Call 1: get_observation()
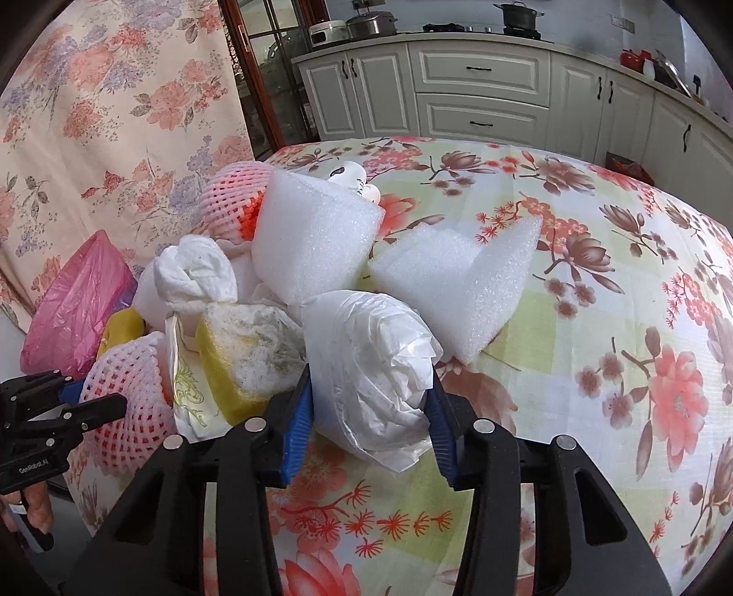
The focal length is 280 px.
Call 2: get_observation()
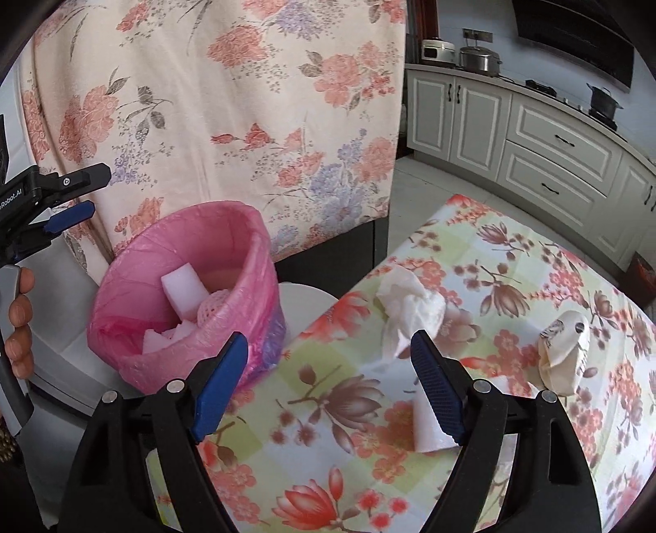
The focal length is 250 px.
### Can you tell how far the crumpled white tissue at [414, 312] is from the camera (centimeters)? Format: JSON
{"value_cm": 20.0}

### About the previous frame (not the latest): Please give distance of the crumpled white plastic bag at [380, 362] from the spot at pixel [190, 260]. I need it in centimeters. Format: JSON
{"value_cm": 11.6}

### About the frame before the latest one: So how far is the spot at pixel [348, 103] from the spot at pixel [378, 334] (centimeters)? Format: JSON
{"value_cm": 185.3}

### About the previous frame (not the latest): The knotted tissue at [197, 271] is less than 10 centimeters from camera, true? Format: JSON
{"value": false}

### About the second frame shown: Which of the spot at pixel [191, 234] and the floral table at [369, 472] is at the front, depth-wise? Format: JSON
{"value": "floral table at [369, 472]"}

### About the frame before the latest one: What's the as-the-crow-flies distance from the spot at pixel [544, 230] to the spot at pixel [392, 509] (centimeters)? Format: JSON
{"value_cm": 22.2}

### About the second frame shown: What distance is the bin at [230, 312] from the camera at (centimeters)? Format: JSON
{"value_cm": 18.7}

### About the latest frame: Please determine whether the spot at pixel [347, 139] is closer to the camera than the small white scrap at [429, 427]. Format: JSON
{"value": false}

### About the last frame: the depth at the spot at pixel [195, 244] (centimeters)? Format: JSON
{"value_cm": 34.4}

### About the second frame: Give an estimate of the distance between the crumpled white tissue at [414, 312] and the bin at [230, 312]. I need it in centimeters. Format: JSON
{"value_cm": 14.9}

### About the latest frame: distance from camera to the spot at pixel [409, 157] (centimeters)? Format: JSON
{"value_cm": 183.5}

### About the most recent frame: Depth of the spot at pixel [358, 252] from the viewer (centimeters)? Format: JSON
{"value_cm": 74.4}

